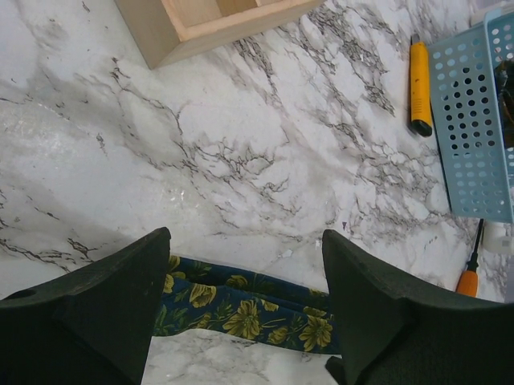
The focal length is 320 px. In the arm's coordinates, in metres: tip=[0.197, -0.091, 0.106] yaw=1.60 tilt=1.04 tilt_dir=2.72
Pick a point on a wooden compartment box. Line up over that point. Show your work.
Wooden compartment box: pixel (172, 30)
Going straight down, the gripper lands at: (168, 223)
Gap right in the picture ≈ -0.019 m
Gap up in the picture ≈ 0.113 m
Picture right, in the arm's axes = (cos(yaw), sin(yaw)) = (cos(1.60), sin(1.60)) = (-0.029, 1.000)
Picture up, in the arm's axes = (-sin(yaw), cos(yaw)) = (-1.000, -0.029)
Move = gap right × picture right + gap up × picture up = -0.019 × (-0.029, 1.000) + 0.113 × (-1.000, -0.029) = (-0.112, -0.022) m
Target = tip + move = (0.197, -0.091) + (-0.112, -0.022) = (0.085, -0.113) m
Length of the move = √((-0.112)² + (-0.022)²) = 0.114 m
Lined up to begin with (within 0.02 m)? 0.114 ≥ 0.02, so no
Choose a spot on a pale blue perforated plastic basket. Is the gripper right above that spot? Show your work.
Pale blue perforated plastic basket: pixel (477, 164)
Going straight down, the gripper lands at: (168, 223)
Gap right in the picture ≈ 0.435 m
Gap up in the picture ≈ 0.069 m
Picture right, in the arm's axes = (cos(yaw), sin(yaw)) = (cos(1.60), sin(1.60)) = (-0.029, 1.000)
Picture up, in the arm's axes = (-sin(yaw), cos(yaw)) = (-1.000, -0.029)
Move = gap right × picture right + gap up × picture up = 0.435 × (-0.029, 1.000) + 0.069 × (-1.000, -0.029) = (-0.082, 0.433) m
Target = tip + move = (0.197, -0.091) + (-0.082, 0.433) = (0.115, 0.342) m
Length of the move = √((-0.082)² + 0.433²) = 0.441 m
Lined up (within 0.02 m)? 0.441 ≥ 0.02, so no
